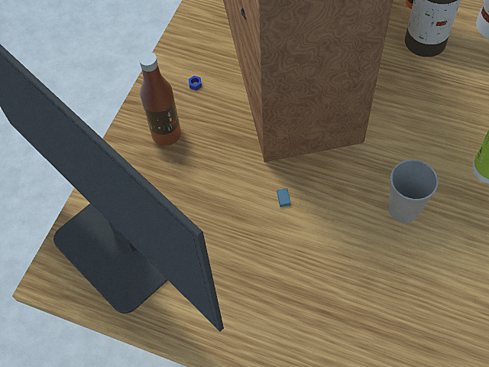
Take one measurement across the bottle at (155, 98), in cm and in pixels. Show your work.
Real span ≈ 5.7 cm
Edges: (142, 102), (173, 94)
Span in pixels = √((173 − 142)² + (102 − 94)²) = 32 px
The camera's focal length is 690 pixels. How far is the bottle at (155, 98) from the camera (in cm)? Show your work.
Depth = focal length × real span / span in pixels = 690 × 5.7 / 32 = 122.9 cm
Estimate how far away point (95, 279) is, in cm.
122.0
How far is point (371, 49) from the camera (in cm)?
110.2
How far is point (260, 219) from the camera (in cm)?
127.7
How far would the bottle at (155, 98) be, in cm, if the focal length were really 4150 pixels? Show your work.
Depth = focal length × real span / span in pixels = 4150 × 5.7 / 32 = 739.2 cm
